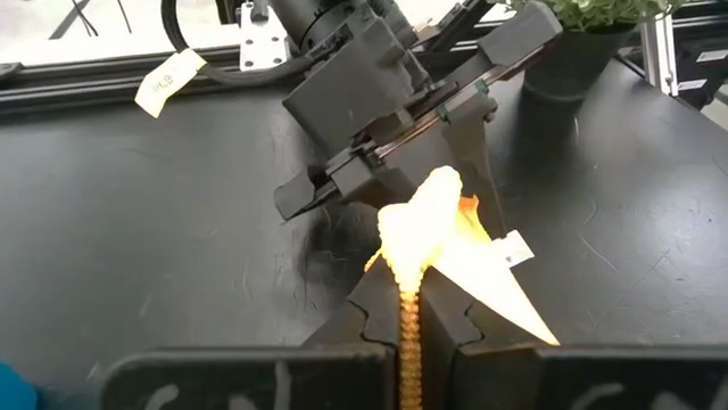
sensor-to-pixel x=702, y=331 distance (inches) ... 8.5
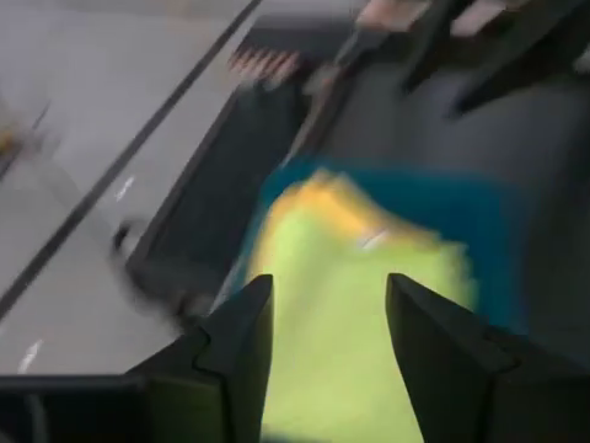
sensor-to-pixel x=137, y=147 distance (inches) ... 73.2
